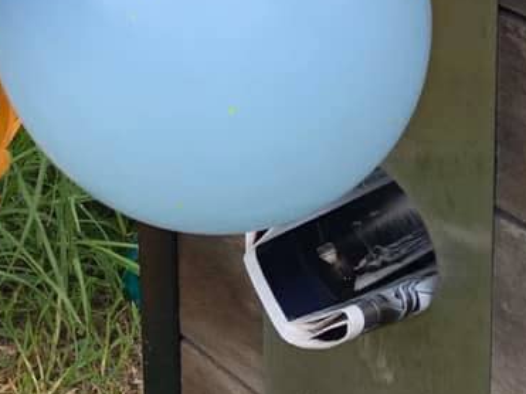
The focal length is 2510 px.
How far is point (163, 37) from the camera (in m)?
1.261
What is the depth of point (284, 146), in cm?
127.4
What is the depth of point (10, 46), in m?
1.329
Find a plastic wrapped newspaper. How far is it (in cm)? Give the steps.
Pixel: (345, 267)
Edge pixels: (261, 302), (427, 231)
Apparent size = √((427 - 261)² + (302 - 231)²) = 181 px
Actual size ≈ 11.1 cm
Distance from the camera = focal length · actual size / apparent size = 2510 · 11.1 / 181 = 153.9 cm
